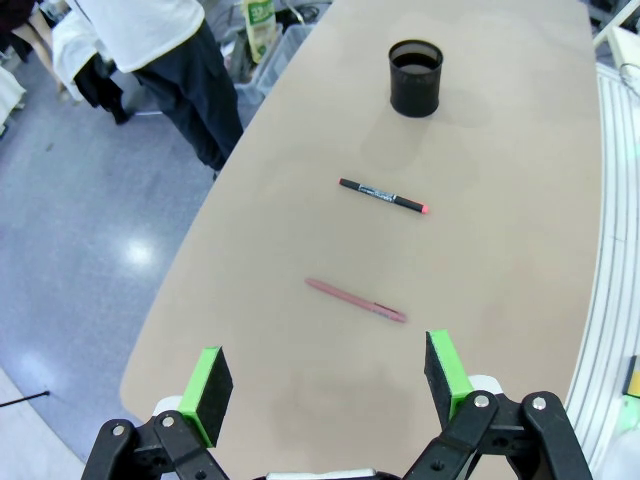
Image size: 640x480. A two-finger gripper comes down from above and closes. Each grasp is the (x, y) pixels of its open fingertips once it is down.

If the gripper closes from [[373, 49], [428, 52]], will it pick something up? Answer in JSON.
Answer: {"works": false, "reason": "finger_hits_object"}

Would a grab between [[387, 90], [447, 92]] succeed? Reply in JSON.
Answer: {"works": false, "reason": "slips"}

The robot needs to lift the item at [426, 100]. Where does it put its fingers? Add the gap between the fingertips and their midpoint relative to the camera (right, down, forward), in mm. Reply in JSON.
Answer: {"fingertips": [[386, 68], [444, 72]], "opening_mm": 90, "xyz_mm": [143, -269, 498]}

